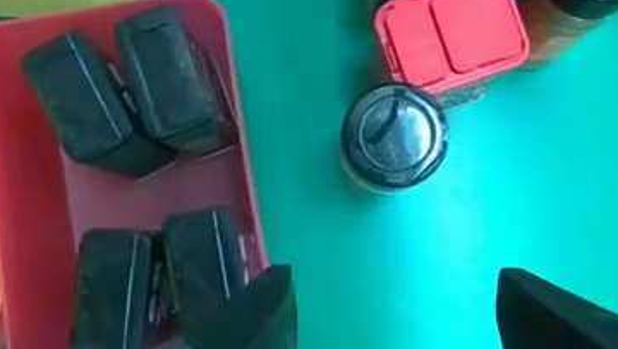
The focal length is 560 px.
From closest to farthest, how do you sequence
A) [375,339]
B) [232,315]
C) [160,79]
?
1. [232,315]
2. [160,79]
3. [375,339]

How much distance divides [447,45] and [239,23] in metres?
0.145

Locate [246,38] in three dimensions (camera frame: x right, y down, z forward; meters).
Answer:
(-0.038, -0.083, 0.347)

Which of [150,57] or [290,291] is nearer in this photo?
[290,291]

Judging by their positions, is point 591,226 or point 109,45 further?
point 591,226

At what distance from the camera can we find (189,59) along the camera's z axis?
259mm

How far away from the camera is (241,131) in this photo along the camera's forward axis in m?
0.271

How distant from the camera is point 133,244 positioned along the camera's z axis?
0.252 metres

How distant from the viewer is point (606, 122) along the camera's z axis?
332mm

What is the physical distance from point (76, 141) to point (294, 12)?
15.7cm

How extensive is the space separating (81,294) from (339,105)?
0.177 meters

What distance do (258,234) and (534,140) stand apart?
0.596 feet

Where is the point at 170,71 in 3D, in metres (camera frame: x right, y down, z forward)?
(-0.062, -0.046, 0.258)

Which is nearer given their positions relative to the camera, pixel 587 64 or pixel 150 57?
pixel 150 57

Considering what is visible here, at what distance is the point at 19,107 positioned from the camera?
308 millimetres

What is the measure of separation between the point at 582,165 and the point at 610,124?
3.1cm

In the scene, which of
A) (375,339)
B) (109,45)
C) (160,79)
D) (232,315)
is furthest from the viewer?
(375,339)

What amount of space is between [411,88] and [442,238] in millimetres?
128

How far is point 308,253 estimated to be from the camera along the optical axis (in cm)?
33.2

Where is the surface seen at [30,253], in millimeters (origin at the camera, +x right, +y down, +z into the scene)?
(-143, 41, 295)

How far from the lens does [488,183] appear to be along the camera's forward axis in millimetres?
331

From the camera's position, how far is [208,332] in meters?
0.076

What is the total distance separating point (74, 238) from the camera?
13.30 inches
